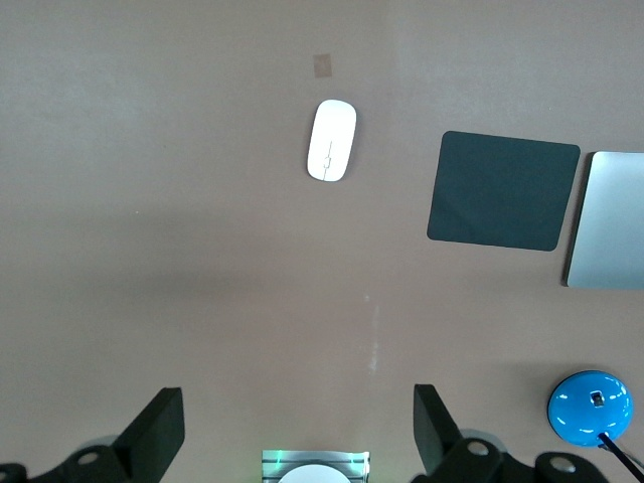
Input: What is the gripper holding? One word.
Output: Nothing
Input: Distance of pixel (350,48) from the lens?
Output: 21.0 in
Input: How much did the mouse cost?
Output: Can't tell from the photo.
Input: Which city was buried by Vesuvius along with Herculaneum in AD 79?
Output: Pompeii
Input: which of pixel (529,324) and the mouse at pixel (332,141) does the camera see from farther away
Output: pixel (529,324)
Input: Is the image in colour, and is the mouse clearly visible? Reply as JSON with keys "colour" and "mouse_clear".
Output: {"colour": true, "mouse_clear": true}
